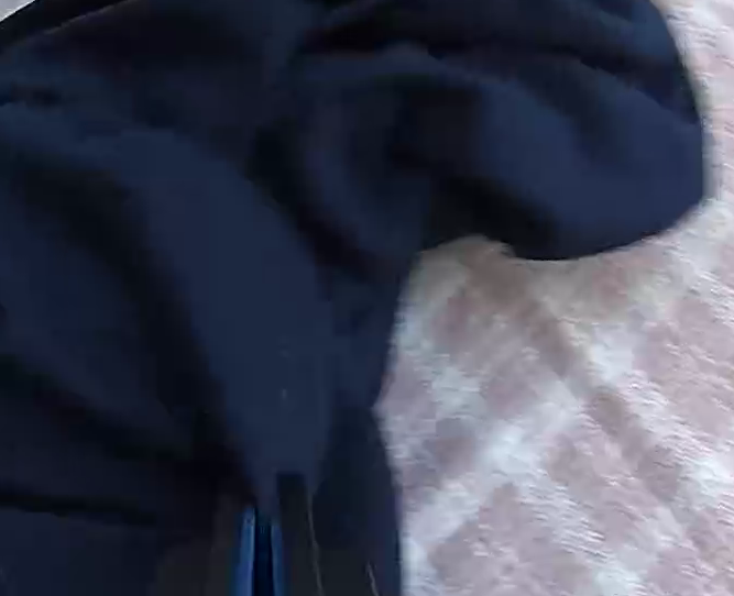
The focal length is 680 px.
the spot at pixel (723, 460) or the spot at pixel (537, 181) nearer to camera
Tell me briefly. The spot at pixel (537, 181).
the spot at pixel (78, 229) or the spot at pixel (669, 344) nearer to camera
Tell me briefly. The spot at pixel (78, 229).
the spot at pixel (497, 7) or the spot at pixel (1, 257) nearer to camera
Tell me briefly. The spot at pixel (1, 257).
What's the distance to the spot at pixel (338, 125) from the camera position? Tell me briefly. The camera is 148 mm from the spot at pixel (338, 125).
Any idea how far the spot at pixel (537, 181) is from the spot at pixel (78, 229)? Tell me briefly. Around 99 mm, point to point.
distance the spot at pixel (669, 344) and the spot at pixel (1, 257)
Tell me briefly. Roughly 181 mm in a straight line.
